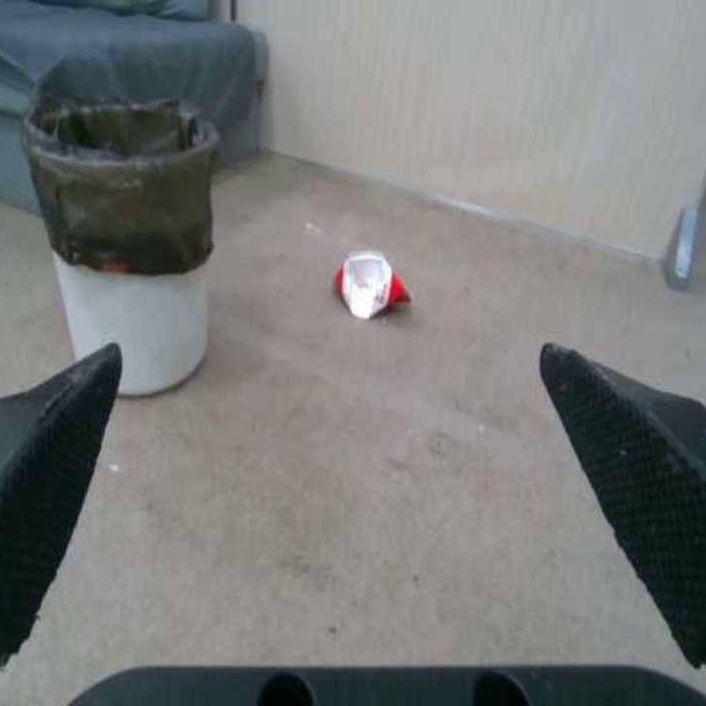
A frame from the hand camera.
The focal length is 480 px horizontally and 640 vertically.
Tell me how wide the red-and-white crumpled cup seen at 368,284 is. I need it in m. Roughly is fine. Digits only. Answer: 0.10
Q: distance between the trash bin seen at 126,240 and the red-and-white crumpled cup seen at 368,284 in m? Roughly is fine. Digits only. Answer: 0.47
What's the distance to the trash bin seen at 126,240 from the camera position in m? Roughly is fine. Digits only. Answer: 0.53
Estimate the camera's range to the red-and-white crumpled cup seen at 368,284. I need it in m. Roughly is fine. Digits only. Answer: 0.86
